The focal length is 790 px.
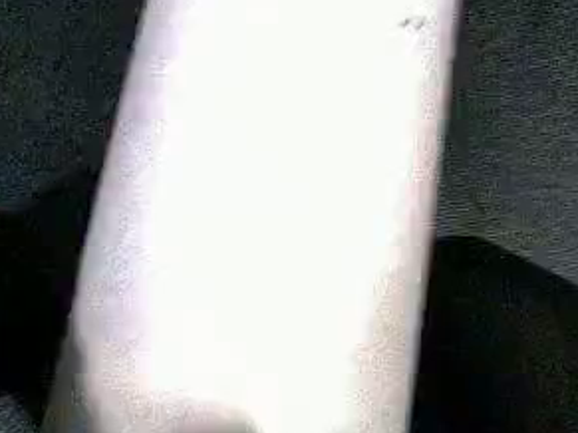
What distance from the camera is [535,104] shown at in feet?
0.40

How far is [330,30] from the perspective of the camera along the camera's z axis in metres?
0.07

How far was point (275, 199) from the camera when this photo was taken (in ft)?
0.24

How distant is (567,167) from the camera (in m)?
0.12

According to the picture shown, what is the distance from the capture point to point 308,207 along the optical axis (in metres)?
0.07

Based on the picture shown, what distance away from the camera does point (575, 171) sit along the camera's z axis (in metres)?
0.12

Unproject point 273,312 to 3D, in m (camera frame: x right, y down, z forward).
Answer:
(-0.002, 0.008, 0.069)

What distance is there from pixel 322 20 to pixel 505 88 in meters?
0.05

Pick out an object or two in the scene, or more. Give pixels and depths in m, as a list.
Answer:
- loose tapered leg (290,163): 0.073 m

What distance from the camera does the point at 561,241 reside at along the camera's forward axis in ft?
0.39

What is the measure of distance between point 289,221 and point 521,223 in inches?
2.21

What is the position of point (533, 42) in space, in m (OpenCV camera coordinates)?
(0.035, -0.026, 0.122)

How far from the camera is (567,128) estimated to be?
121 millimetres
